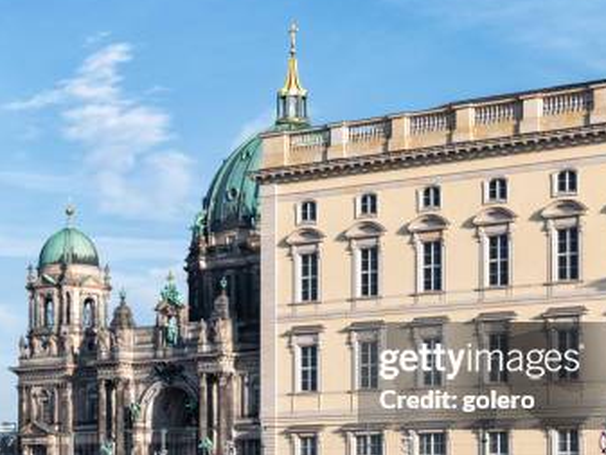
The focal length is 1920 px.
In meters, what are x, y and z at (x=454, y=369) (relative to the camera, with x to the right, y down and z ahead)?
(5.89, 5.54, 74.90)

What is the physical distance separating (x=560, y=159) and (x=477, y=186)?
12.3 ft

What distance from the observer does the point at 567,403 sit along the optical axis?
71.5 meters

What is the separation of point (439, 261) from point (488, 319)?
127 inches

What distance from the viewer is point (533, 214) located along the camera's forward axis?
74111mm

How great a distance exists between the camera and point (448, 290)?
76188mm

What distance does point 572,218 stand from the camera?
73.1 metres

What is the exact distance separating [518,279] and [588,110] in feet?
23.0

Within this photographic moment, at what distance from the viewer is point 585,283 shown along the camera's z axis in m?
72.7

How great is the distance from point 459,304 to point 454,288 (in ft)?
2.23

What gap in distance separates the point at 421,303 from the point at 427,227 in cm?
303

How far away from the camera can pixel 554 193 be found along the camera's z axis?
73640mm

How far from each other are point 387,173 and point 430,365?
820 centimetres

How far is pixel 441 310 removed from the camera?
76296 millimetres

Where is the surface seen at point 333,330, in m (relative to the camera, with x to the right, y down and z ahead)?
(1.27, 4.26, 79.69)

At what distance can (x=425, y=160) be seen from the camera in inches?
3041

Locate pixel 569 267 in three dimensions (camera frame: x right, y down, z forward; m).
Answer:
(10.13, 1.51, 73.30)

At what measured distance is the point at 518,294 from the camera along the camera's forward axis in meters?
74.2
